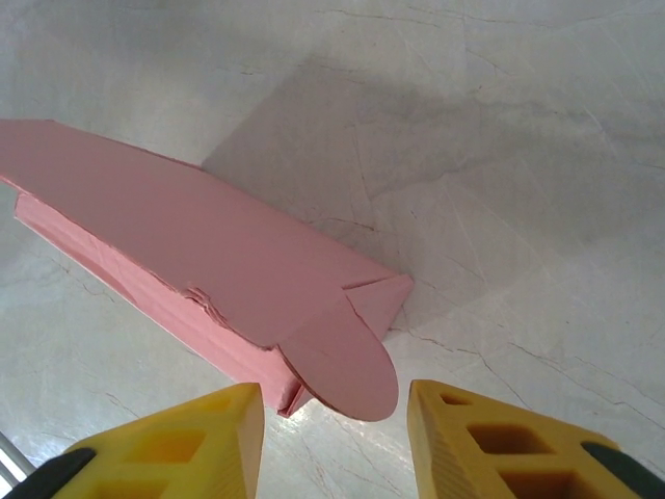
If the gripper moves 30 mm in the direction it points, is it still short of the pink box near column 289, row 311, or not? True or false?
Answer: False
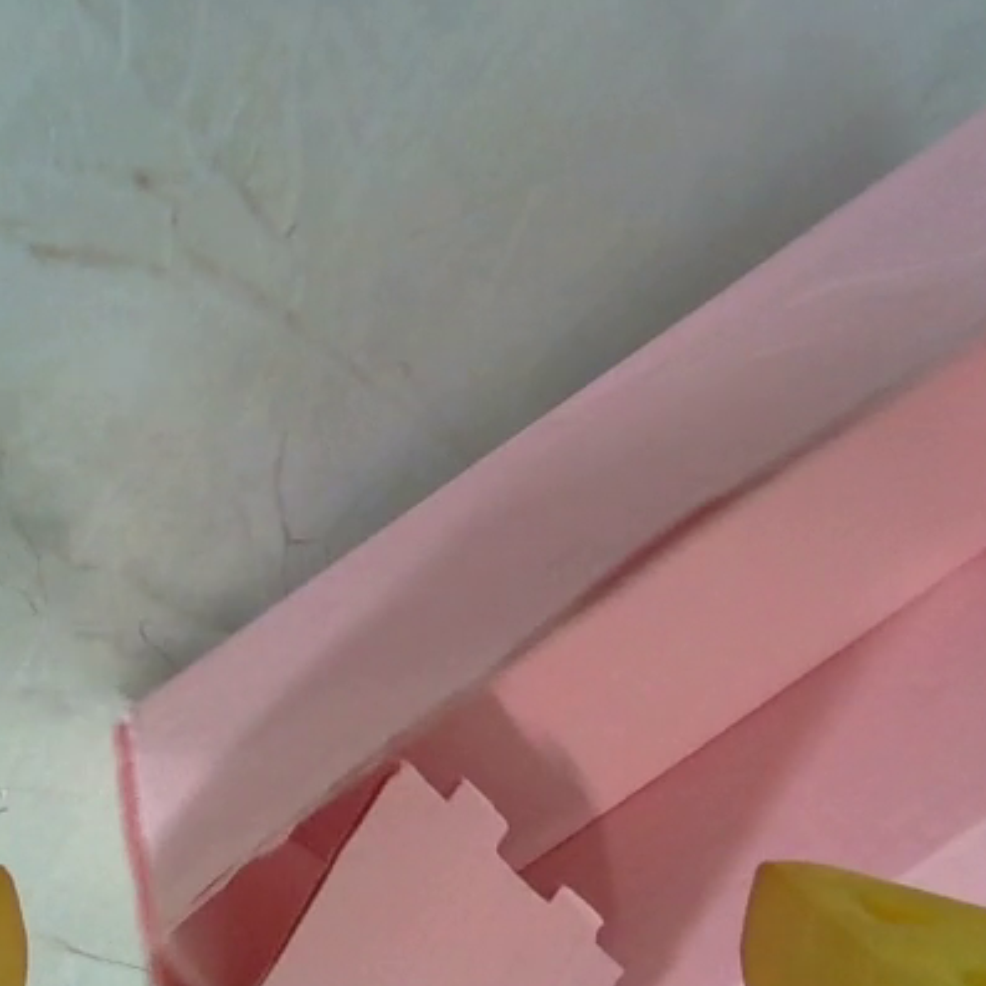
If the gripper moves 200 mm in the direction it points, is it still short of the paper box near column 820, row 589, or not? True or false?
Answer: False
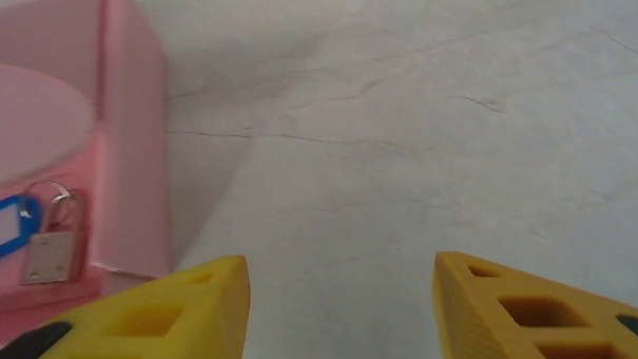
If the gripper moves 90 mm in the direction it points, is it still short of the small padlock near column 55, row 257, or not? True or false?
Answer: False
